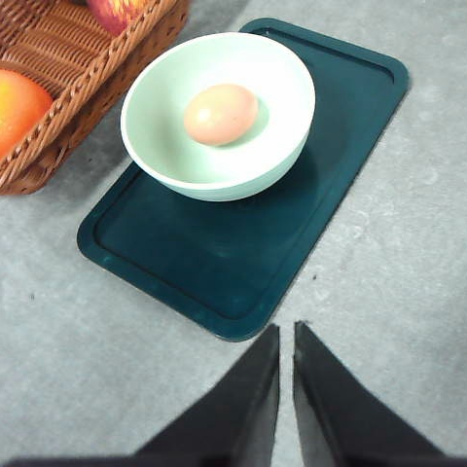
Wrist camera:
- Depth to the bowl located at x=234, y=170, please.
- 34.0 cm.
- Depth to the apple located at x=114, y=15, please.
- 36.5 cm.
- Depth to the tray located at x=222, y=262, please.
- 31.6 cm.
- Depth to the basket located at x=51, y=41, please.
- 42.5 cm.
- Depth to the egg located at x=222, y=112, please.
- 32.7 cm.
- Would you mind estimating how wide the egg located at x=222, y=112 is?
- 5.5 cm.
